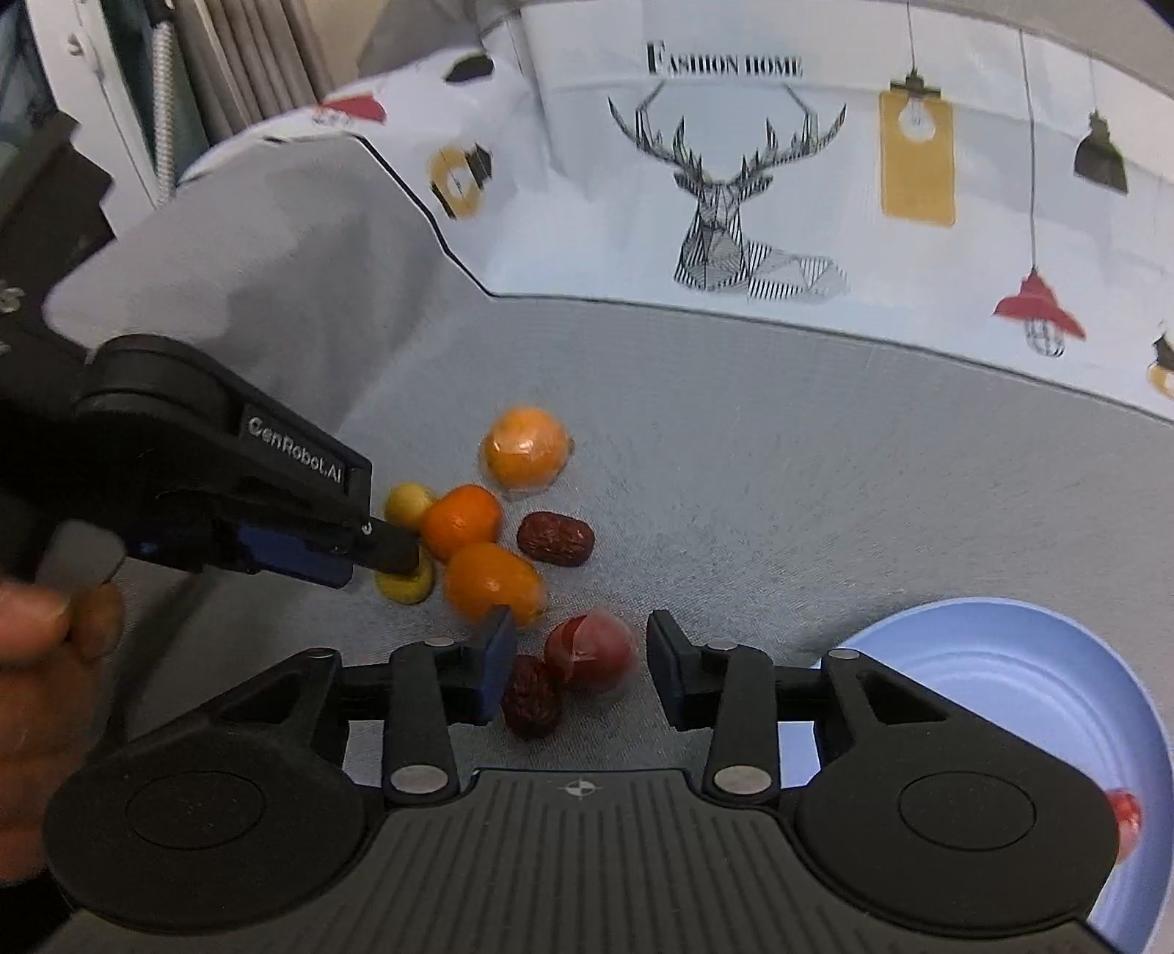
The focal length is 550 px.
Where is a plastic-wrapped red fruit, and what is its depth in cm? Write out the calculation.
Location: (588, 650)
Edge pixels: (565, 622), (621, 683)
Size in pixels = √((621 - 565)² + (683 - 622)²) = 83 px
True size ≈ 3.0 cm
Distance = focal length · true size / size in pixels = 550 · 3.0 / 83 = 19.9 cm
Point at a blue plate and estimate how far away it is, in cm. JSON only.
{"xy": [1021, 664], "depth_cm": 15.4}
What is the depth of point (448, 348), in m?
0.359
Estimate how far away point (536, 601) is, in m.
0.213
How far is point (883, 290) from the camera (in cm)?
32.1
